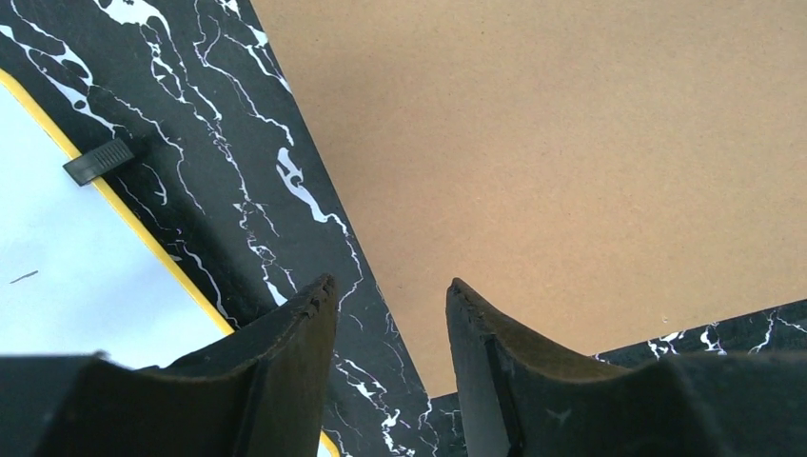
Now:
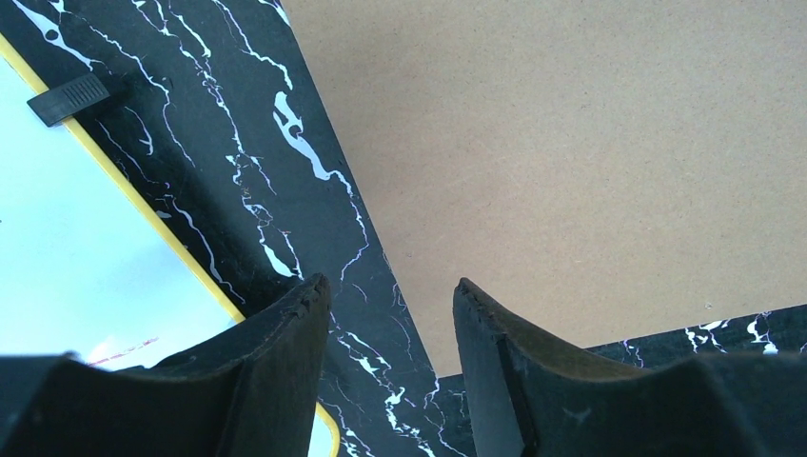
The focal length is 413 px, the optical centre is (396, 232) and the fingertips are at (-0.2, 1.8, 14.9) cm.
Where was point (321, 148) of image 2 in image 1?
[319, 195]
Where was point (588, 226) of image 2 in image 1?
[555, 254]
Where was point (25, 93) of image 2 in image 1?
[60, 159]
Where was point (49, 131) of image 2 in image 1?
[80, 190]
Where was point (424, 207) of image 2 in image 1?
[412, 243]
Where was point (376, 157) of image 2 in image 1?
[368, 201]
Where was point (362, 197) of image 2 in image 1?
[356, 236]
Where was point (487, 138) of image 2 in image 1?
[464, 182]
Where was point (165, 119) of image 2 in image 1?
[178, 173]
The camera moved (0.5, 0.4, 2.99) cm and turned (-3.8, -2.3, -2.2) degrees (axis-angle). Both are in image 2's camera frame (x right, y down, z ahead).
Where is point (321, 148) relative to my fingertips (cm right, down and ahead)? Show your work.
Match in image 1: (319, 195)
Lens distortion: small
Without the rotation = (319, 195) rotated by (3.8, 2.3, 2.2) degrees = (337, 165)
Shift in y = 165 - 148 = 17 px
Pixels from centre = 165 - 232 = -67 px
Depth = (focal length × move down - pixels from centre × move ahead) / shift = (413 × 0.4 - (-67) × 2.99) / 17 = (165.2 - (-200.33)) / 17 = 365.53 / 17 = 21.5 cm
Right of the camera = (x - centre x) × depth / focal length = (321 - 396) × 21.5 / 413 = -3.9 cm
Down from the camera = (y - centre y) × depth / focal length = (148 - 232) × 21.5 / 413 = -4.4 cm
Offset = (right, down, depth) - fingertips = (-3.9, -4.4, 21.5) - (-0.2, 1.8, 14.9) = (-3.7, -6.2, 6.6) cm
Between the fingers? no
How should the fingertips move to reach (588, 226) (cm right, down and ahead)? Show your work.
Match in image 1: (555, 254)
Lens distortion: small
Without the rotation = (555, 254) rotated by (3.8, 2.3, 2.2) degrees = (574, 233)
Shift in x = 574 - 588 = -14 px
Pixels from centre = 574 - 396 = 178 px
Depth = (focal length × move right - pixels from centre × move ahead) / shift = (413 × 0.5 - 178 × 2.99) / (-14) = (206.5 - 532.22) / (-14) = -325.72 / (-14) = 23.3 cm
Right of the camera ≈ 11.0 cm
Down from the camera ≈ -0.4 cm
Offset = (right, down, depth) - fingertips = (11.0, -0.4, 23.3) - (-0.2, 1.8, 14.9) = (11.2, -2.2, 8.4) cm
Between the fingers? no
